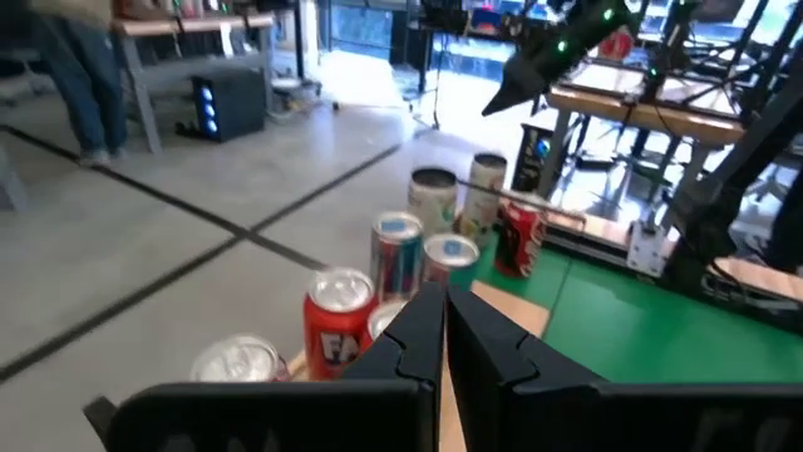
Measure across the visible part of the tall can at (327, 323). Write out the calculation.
Real size ≈ 5.0 cm
Edge pixels: (305, 323), (365, 323)
Size in the image = 365 - 305 = 60 px
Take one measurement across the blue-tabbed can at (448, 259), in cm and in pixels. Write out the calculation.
Real size ≈ 4.7 cm
Edge pixels: (425, 255), (475, 264)
Size in the image = √((475 - 425)² + (264 - 255)²) = 51 px
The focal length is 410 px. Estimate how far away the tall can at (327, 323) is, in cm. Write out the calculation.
Distance from the camera = focal length · real size / size in the image = 410 · 5.0 / 60 = 34.2 cm
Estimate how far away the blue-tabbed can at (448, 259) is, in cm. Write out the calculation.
Distance from the camera = focal length · real size / size in the image = 410 · 4.7 / 51 = 37.8 cm
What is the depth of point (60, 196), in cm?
216.0
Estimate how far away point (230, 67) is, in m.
2.988
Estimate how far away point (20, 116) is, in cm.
310.5
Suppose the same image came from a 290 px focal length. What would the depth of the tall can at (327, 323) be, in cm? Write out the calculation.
Distance from the camera = focal length · real size / size in the image = 290 · 5.0 / 60 = 24.2 cm
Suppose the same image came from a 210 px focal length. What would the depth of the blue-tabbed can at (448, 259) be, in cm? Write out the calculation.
Distance from the camera = focal length · real size / size in the image = 210 · 4.7 / 51 = 19.4 cm
